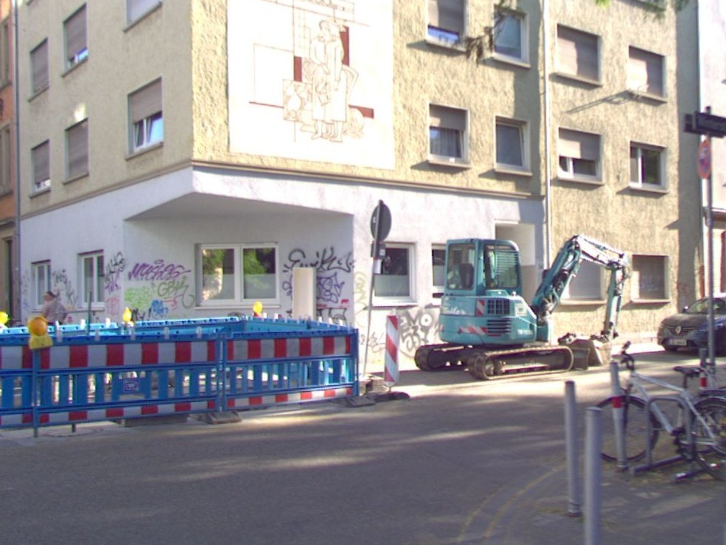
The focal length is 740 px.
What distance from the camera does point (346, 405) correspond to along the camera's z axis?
10.7 metres

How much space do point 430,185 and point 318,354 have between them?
752 centimetres

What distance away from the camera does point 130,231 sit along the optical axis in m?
16.4

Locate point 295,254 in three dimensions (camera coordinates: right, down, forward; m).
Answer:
(-1.39, -0.37, 15.96)

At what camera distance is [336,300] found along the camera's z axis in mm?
15754

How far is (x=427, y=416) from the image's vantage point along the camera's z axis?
35.7 ft

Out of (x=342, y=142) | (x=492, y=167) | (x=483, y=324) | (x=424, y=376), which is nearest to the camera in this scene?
(x=483, y=324)

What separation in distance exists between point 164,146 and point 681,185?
15.5m

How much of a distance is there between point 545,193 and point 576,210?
47.2 inches

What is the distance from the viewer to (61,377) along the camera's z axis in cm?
859

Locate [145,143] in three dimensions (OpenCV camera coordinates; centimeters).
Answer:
(-471, -272, 1667)

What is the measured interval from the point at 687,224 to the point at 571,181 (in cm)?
523

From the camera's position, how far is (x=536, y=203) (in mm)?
18810

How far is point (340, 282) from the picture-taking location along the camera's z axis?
621 inches

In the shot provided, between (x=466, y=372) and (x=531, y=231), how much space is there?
5145 mm

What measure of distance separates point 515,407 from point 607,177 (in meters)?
10.5

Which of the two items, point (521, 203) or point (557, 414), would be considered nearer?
point (557, 414)

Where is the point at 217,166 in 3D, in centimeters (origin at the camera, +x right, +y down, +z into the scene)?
(-269, -192, 1419)

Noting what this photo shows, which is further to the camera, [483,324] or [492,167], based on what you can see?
[492,167]

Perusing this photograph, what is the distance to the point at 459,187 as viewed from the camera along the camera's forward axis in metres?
17.4

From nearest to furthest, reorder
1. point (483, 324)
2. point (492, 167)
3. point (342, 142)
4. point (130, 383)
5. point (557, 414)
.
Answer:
point (130, 383)
point (557, 414)
point (483, 324)
point (342, 142)
point (492, 167)

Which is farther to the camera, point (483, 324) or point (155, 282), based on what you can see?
point (155, 282)

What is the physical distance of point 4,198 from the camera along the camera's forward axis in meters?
24.4
